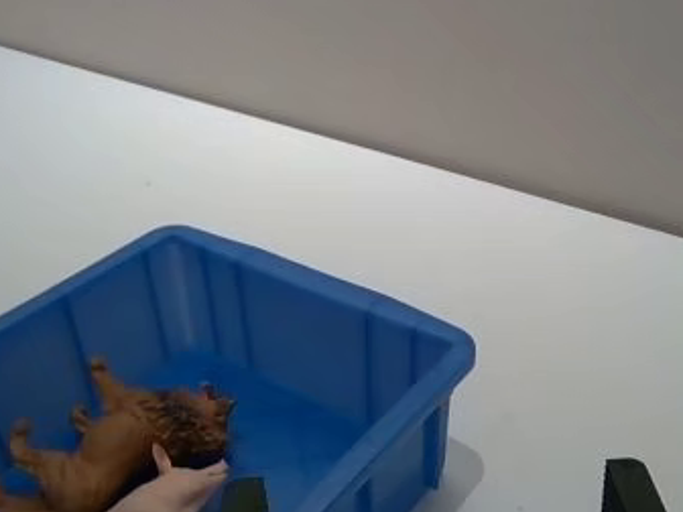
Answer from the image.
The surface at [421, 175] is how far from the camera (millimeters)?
The camera is separated from the surface at [421, 175] by 599 mm.
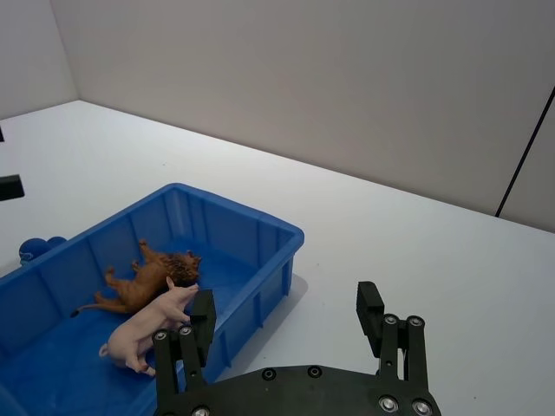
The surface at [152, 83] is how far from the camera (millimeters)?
The camera is separated from the surface at [152, 83] by 718 mm.
